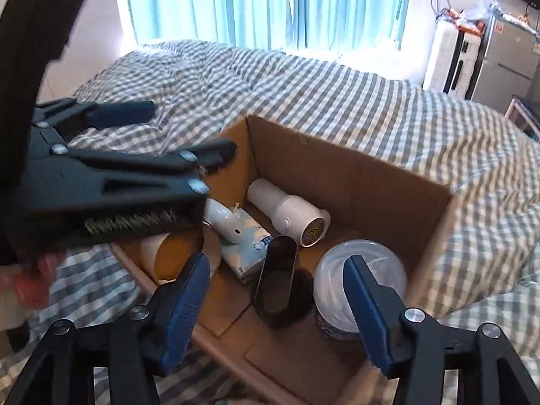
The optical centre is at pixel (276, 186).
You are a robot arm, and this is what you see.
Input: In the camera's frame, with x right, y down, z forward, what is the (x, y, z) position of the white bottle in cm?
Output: (1.1, 2.6, 27.2)
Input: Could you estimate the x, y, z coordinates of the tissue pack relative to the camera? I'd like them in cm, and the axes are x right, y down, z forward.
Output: (-2.9, 6.2, 26.8)
